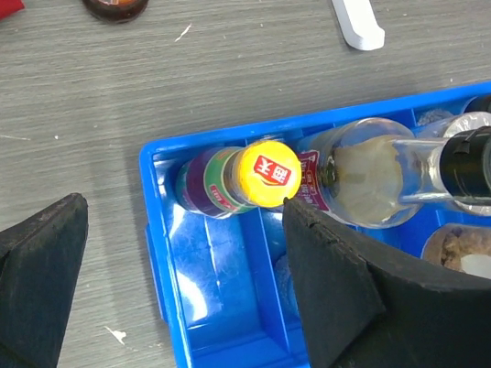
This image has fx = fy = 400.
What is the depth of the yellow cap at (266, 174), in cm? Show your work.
Physical span ≈ 3.2 cm
Endpoints: (239, 188), (297, 159)
Span in pixels = √((297 − 239)² + (188 − 159)²) = 65 px
Distance from the camera = focal length × physical span / span in pixels = 400 × 3.2 / 65 = 19.7 cm
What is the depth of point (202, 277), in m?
0.37
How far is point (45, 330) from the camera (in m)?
0.10
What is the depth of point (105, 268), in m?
0.36
